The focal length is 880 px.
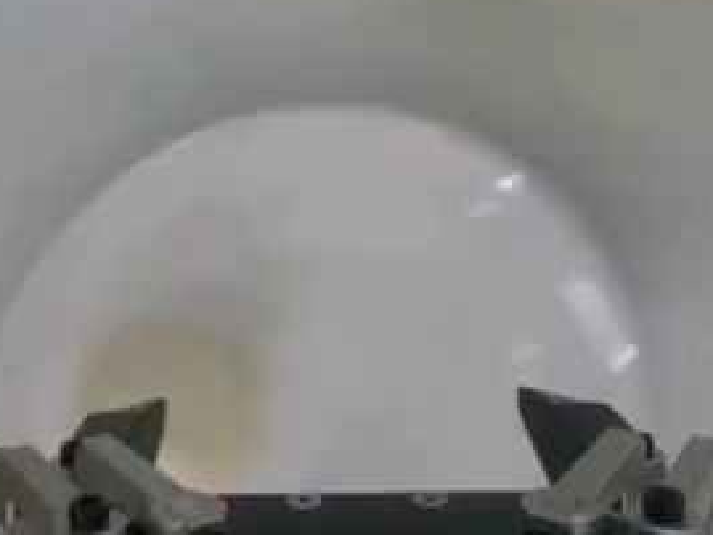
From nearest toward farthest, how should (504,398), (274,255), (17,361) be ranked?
1. (17,361)
2. (274,255)
3. (504,398)

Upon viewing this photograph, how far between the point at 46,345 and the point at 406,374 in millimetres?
166

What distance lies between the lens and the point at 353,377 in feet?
1.363

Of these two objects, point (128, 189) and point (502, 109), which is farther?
point (502, 109)

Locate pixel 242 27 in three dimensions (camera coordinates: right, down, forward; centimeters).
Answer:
(-5.2, -11.0, 39.1)

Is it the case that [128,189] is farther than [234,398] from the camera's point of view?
No

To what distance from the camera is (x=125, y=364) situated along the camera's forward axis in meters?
0.384

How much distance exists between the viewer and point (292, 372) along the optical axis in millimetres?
407

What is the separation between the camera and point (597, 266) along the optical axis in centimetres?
41.8

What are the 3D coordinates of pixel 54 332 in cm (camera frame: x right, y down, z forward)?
(-12.9, 2.7, 36.6)

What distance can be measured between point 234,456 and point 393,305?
3.98 inches

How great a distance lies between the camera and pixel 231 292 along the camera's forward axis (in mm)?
394

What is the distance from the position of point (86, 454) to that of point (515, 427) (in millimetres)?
300

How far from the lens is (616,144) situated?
44.7 cm

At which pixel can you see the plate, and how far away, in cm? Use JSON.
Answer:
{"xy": [353, 292], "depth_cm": 41.0}

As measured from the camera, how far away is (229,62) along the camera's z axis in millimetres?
391

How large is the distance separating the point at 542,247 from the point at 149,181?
18.4cm

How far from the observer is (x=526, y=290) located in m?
0.425
